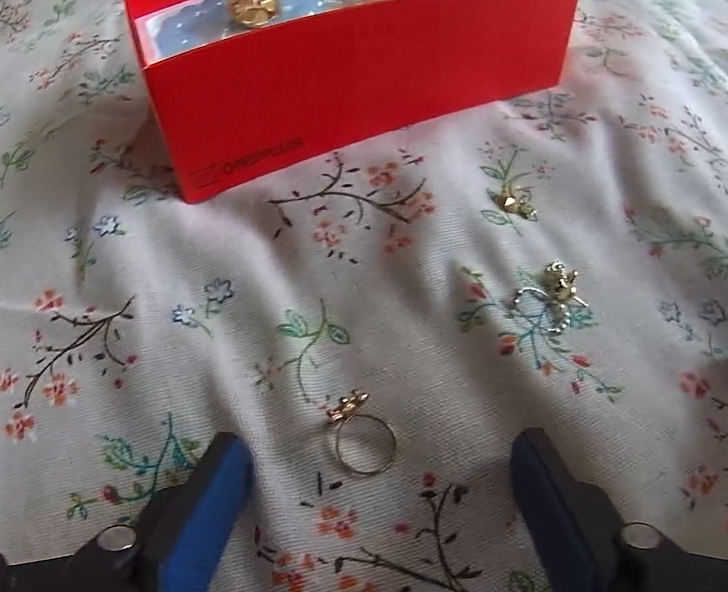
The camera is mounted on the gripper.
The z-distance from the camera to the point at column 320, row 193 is 167 millimetres.
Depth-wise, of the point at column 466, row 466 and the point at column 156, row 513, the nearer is the point at column 156, row 513.
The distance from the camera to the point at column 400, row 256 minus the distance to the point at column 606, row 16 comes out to -99 millimetres.
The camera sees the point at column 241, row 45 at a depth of 135 millimetres.
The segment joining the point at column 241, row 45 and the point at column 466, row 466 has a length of 137 millimetres.
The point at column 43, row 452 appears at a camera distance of 117 millimetres.
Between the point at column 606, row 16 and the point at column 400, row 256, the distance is 243 millimetres.
